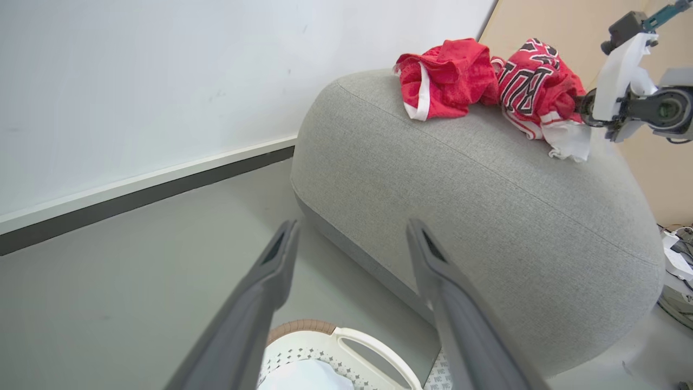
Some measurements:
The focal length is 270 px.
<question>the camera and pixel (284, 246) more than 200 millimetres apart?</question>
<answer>No</answer>
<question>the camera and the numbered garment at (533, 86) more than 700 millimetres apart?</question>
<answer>No</answer>
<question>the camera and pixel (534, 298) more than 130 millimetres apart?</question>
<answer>Yes</answer>
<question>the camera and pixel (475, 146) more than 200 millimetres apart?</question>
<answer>Yes</answer>
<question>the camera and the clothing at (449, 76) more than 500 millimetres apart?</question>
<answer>No</answer>
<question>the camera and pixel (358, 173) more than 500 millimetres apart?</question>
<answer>No</answer>
